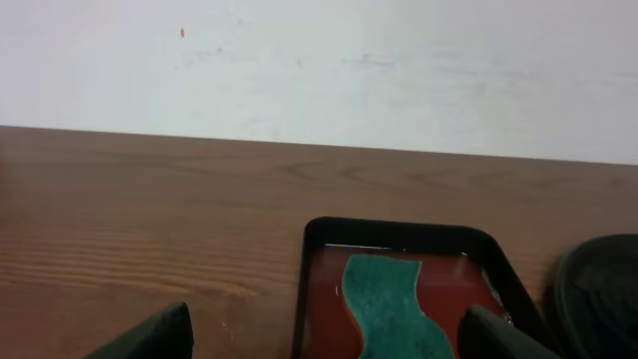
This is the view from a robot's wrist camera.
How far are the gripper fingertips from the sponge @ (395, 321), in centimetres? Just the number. 19
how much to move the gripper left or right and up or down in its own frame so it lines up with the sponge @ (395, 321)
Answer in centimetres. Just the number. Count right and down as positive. [5, 13]
